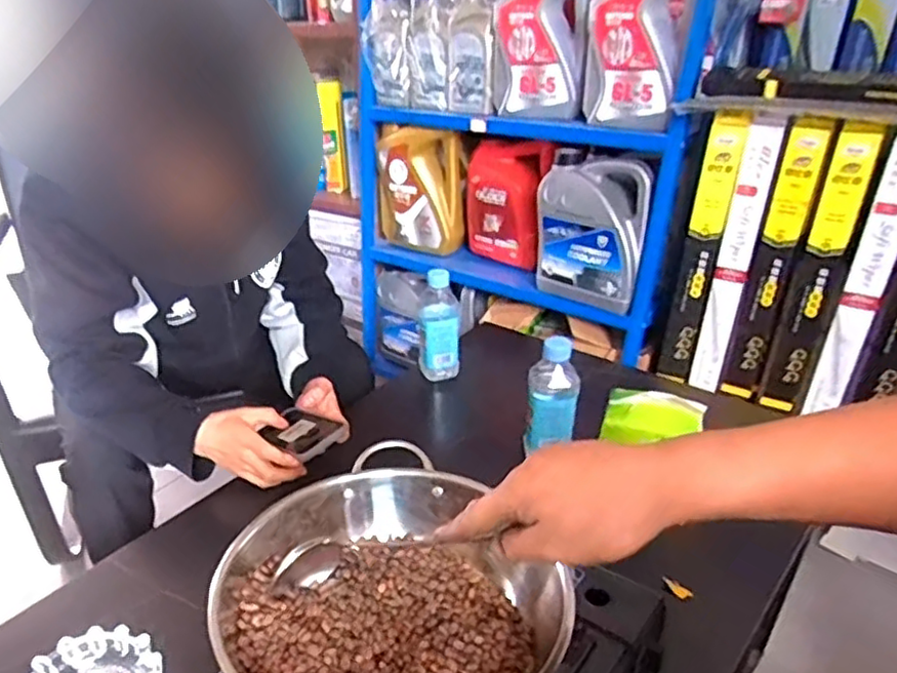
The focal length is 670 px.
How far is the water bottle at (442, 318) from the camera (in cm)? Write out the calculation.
Edge pixels: (438, 267), (438, 382)
True size ≈ 18.0 cm
Size in pixels = 382 − 267 = 115 px
Distance from the camera = focal length × true size ÷ size in pixels = 670 × 18.0 ÷ 115 = 104.9 cm
